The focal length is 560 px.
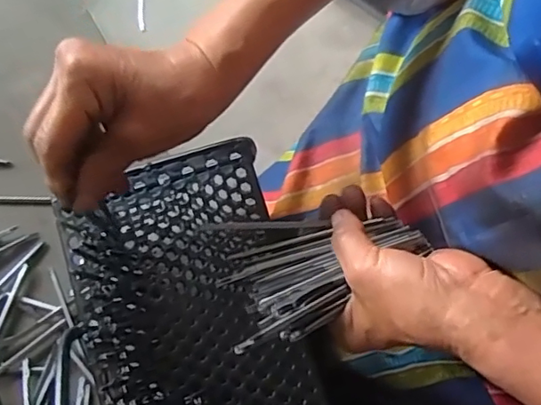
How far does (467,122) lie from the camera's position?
0.306 metres

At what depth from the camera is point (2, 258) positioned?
48.9 centimetres

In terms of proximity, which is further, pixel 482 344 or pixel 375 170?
pixel 375 170

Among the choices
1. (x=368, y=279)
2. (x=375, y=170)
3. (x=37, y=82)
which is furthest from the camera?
(x=37, y=82)

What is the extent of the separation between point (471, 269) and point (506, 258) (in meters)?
0.020

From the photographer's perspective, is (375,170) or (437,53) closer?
(437,53)

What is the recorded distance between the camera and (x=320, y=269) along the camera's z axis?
34.8 centimetres

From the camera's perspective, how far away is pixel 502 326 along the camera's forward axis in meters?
0.283

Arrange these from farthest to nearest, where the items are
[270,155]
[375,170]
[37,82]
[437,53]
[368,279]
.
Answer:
1. [270,155]
2. [37,82]
3. [375,170]
4. [437,53]
5. [368,279]

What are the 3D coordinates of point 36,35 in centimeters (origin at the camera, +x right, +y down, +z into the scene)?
(-21.9, -15.7, 53.9)

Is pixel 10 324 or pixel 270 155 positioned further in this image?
pixel 270 155

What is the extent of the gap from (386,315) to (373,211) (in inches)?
3.44

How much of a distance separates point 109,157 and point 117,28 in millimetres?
867

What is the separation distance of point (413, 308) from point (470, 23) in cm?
17.1

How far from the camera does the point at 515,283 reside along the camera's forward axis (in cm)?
30.1

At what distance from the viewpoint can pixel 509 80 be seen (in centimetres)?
28.7

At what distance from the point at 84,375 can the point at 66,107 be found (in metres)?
0.258

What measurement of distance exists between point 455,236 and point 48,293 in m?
0.336

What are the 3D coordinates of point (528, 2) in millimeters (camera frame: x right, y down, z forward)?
(109, -85, 234)

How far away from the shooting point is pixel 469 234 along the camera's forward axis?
318 millimetres

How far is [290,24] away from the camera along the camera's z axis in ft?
1.134

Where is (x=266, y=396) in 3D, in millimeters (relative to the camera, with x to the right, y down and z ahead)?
(-2, 128, 372)

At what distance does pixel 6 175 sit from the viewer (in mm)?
507
